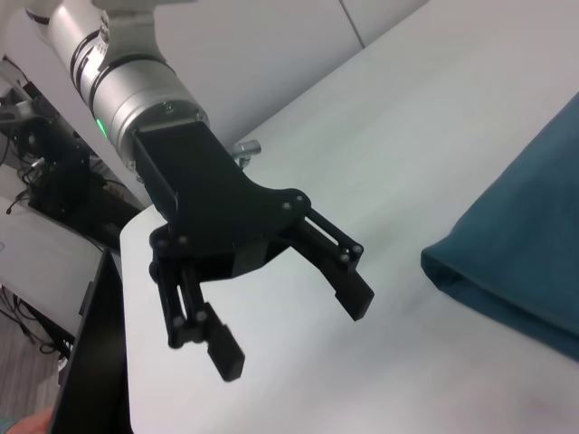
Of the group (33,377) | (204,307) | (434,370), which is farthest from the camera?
(33,377)

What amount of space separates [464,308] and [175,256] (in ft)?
0.65

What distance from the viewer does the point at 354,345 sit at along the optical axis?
0.39m

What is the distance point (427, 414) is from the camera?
0.32 metres

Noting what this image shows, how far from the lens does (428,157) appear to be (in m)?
0.50

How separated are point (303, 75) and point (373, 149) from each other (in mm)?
272

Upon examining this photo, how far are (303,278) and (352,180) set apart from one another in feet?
0.41

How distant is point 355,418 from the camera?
13.51 inches

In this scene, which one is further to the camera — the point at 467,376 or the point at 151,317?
the point at 151,317

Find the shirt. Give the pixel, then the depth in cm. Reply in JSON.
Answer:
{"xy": [525, 244], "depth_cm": 36.6}

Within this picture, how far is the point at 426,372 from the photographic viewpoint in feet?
1.11

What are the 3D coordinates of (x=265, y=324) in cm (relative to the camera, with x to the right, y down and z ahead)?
(-2.5, 8.8, 46.0)

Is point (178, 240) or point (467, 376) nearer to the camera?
point (178, 240)

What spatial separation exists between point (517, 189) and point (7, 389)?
2.42 meters

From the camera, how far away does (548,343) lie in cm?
30.8

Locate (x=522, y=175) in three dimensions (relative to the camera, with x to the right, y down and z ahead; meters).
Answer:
(0.170, -0.032, 0.413)

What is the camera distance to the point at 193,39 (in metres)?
0.72

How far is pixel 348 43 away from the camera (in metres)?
0.79
